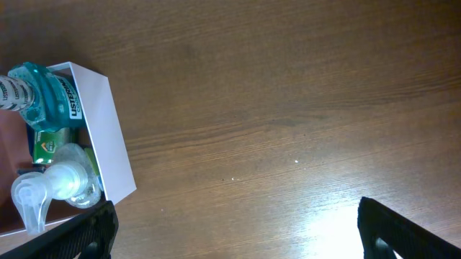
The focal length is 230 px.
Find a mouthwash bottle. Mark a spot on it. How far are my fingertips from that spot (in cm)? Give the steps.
Where the fingertips would meet: pixel (227, 214), depth ≈ 9.5 cm
Mouthwash bottle: pixel (39, 93), depth ≈ 24.5 cm
Forward = object depth − fingertip depth = 24.5 − 9.5 = 15.0 cm
Right of the fingertips ≈ -20.0 cm
Down from the fingertips ≈ -7.3 cm
Straight-line distance = √(forward² + right² + down²) = √(15.0² + (-20.0)² + (-7.3)²) = 26.0 cm
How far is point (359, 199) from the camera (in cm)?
38.9
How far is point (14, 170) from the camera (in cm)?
38.0
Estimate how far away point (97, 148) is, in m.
0.295
